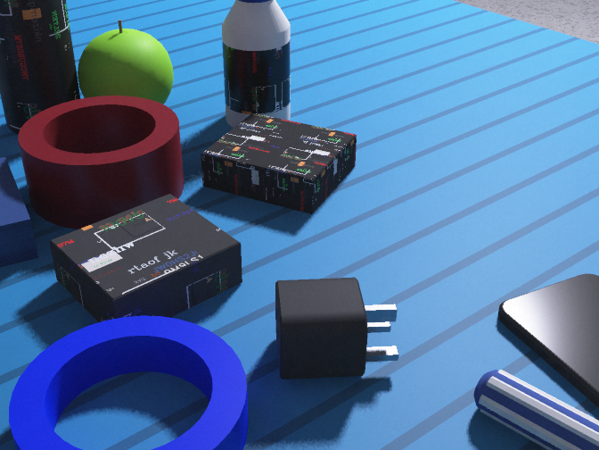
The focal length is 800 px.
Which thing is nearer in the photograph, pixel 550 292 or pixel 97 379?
pixel 97 379

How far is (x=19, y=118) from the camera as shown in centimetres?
61.6

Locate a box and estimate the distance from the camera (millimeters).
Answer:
(279,162), 542 millimeters

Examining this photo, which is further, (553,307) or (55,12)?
(55,12)

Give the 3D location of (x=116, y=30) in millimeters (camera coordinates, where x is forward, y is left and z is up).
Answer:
(636, 147, 155)

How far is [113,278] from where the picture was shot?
0.42m

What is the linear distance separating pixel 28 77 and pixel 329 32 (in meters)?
0.35

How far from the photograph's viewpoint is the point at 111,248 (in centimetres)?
44.9

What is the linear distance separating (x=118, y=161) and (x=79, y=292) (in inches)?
3.70

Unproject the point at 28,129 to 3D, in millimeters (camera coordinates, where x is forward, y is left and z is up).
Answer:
(536, 184, 65)

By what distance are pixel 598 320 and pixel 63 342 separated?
0.28 metres

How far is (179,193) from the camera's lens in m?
0.55

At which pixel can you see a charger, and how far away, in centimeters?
[328, 329], 38.3 centimeters

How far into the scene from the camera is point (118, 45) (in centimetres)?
61.6

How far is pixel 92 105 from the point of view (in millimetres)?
568

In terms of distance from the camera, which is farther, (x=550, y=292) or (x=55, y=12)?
(x=55, y=12)

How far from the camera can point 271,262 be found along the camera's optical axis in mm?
490

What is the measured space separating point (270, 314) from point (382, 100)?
0.31m

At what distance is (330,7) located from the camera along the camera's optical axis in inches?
35.92
